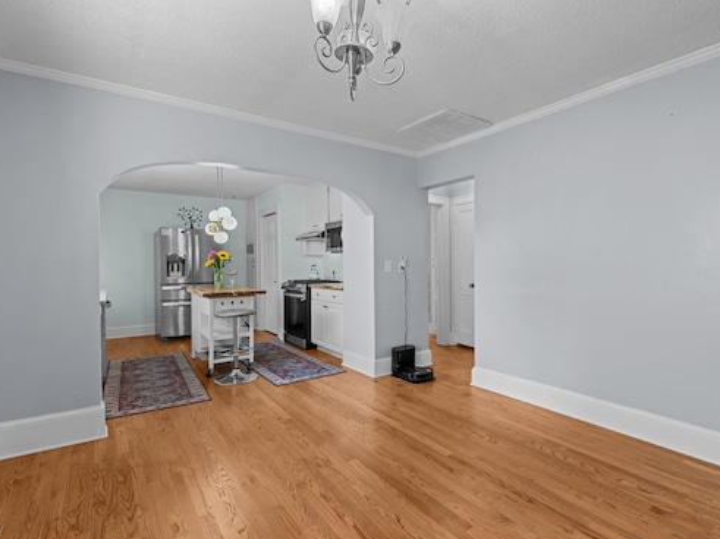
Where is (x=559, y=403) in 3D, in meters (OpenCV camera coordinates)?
(1.68, 1.13, 3.12)

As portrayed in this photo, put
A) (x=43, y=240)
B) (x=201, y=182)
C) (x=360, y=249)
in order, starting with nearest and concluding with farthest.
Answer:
(x=43, y=240) → (x=360, y=249) → (x=201, y=182)

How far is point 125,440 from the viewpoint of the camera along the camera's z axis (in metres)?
3.00

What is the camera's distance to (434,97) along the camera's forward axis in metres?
3.13

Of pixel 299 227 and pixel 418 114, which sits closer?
pixel 418 114

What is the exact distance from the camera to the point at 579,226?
3.01 metres

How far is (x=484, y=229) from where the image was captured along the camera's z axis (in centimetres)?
385

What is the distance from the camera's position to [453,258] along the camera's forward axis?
247 inches

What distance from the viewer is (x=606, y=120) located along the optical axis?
9.31 ft

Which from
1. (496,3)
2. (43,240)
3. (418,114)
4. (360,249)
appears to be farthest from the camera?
(360,249)

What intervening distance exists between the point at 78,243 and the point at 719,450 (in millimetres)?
4515

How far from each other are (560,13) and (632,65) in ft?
2.95

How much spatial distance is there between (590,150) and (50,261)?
404 cm

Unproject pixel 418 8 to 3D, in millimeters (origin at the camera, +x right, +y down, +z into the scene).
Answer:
(319, -1370, 2060)

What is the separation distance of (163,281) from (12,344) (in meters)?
4.42

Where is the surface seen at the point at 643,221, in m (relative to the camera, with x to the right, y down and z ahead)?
(2.04, -0.34, 2.62)

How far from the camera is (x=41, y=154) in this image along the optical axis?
9.68ft

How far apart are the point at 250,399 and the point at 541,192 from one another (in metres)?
3.24

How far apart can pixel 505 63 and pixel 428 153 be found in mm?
1967

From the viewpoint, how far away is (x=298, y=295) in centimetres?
605

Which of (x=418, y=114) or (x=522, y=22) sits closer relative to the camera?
(x=522, y=22)

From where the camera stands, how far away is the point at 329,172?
4.08 m
